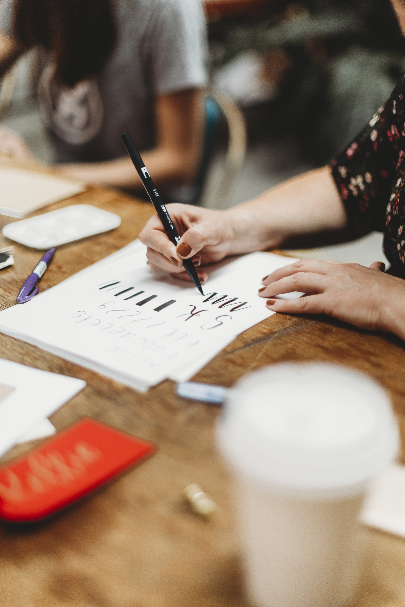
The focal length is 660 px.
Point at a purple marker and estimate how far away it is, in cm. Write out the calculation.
Location: (34, 278)
Edge pixels: (20, 303), (53, 246)
Size in pixels = sqrt((53 - 20)**2 + (303 - 246)**2) = 66 px
Real size ~ 6.4 cm
Distance from the camera = focal length * real size / size in pixels = 660 * 6.4 / 66 = 64.0 cm
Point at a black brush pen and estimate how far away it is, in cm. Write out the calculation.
Location: (158, 206)
Edge pixels: (123, 134), (202, 294)
Size in pixels = sqrt((202 - 123)**2 + (294 - 134)**2) = 178 px
Real size ~ 17.6 cm
Distance from the camera = focal length * real size / size in pixels = 660 * 17.6 / 178 = 65.3 cm
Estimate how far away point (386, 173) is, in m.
0.741
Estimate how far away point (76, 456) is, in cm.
44.7
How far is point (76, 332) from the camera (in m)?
0.567
